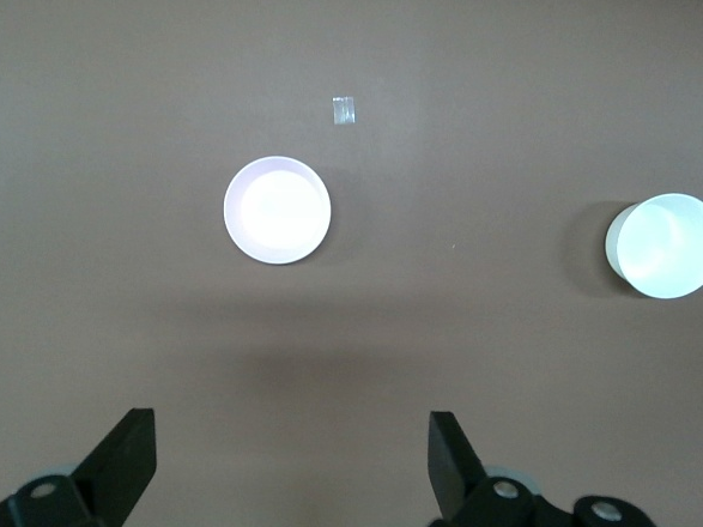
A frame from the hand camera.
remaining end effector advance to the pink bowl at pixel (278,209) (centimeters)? 39.4 centimeters
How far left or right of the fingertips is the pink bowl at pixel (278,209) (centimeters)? 4.4 centimeters to the left
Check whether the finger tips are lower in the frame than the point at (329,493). no
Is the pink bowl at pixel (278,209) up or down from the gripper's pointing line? up
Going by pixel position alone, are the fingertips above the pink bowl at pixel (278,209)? no
